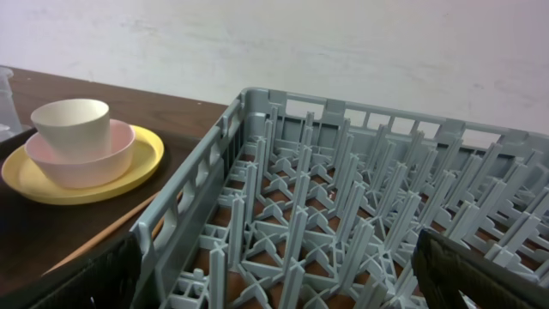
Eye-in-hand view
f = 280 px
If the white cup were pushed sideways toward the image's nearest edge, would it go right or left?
left

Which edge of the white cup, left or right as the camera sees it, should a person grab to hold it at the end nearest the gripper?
right

